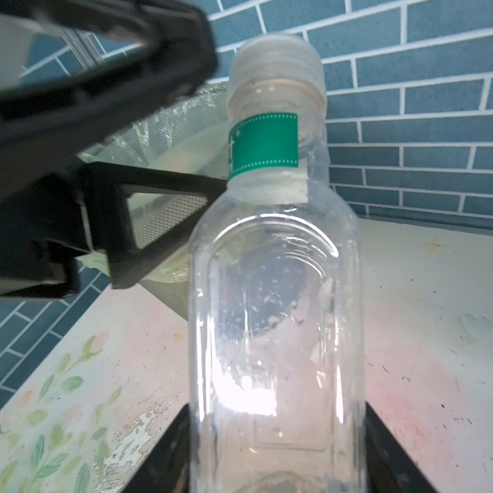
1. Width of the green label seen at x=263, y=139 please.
2.4 centimetres
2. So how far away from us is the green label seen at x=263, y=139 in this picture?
9.3 centimetres
